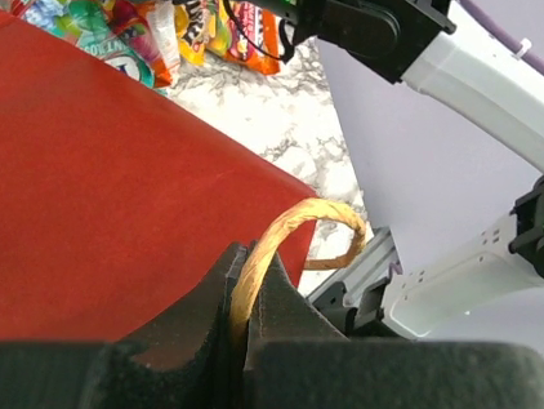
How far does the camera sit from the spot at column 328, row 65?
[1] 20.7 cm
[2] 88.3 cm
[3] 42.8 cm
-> 2
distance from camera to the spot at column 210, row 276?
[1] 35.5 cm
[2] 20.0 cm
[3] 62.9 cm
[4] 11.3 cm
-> 4
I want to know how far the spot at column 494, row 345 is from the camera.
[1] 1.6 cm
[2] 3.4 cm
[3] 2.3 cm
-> 2
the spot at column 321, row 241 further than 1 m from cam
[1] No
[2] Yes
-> 1
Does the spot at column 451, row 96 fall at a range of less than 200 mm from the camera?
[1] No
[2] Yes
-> 1
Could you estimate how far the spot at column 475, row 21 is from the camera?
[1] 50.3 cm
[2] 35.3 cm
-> 2
